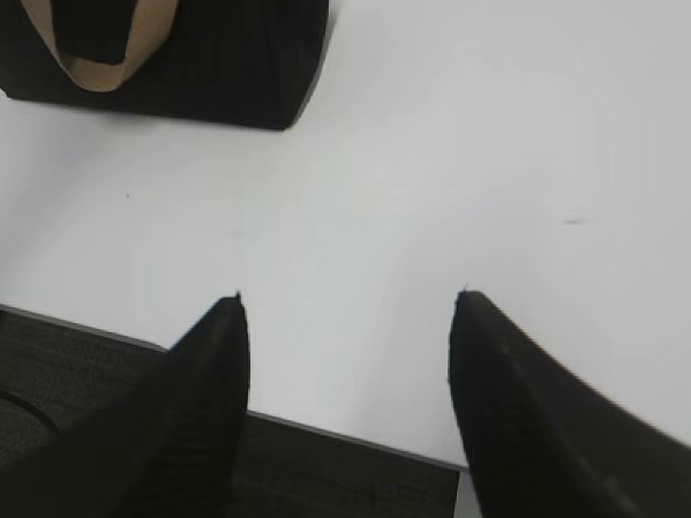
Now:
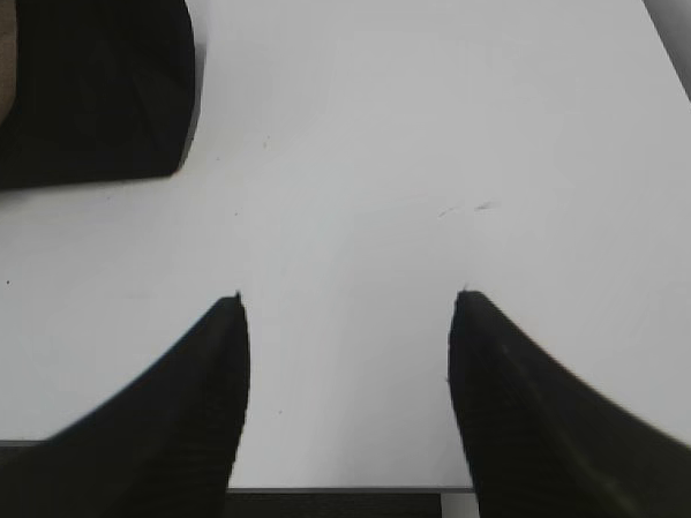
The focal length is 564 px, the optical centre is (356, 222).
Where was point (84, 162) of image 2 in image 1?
[213, 103]
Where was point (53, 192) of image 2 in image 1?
[180, 124]
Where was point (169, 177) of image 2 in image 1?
[281, 132]
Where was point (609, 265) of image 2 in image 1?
[689, 310]
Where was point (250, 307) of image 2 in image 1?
[332, 267]
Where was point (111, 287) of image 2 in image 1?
[214, 221]
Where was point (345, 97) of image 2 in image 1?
[460, 89]
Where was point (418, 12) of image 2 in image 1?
[551, 16]
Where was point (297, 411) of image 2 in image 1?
[355, 370]
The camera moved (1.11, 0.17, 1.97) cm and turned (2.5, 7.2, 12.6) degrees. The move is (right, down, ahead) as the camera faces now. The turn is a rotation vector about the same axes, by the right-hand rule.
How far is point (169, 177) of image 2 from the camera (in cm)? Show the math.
In image 1: (281, 132)
Lens distortion: small
Corrected for the turn = (281, 132) rotated by (-2.5, -7.2, -12.6) degrees = (193, 182)
Disparity in x = 193 - 169 = 24 px
Pixels from centre = 193 - 356 = -163 px
Depth = (focal length * move right - pixels from centre * move ahead) / disparity = (564 * 1.11 - (-163) * 1.97) / 24 = (626.04 - (-321.11)) / 24 = 947.15 / 24 = 39.5 cm
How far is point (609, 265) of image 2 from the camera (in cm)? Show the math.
In image 1: (689, 310)
Lens distortion: small
Corrected for the turn = (689, 310) rotated by (-2.5, -7.2, -12.6) degrees = (614, 266)
Disparity in x = 614 - 609 = 5 px, too small to triangulate
Estimated depth ≈ 34.6 cm
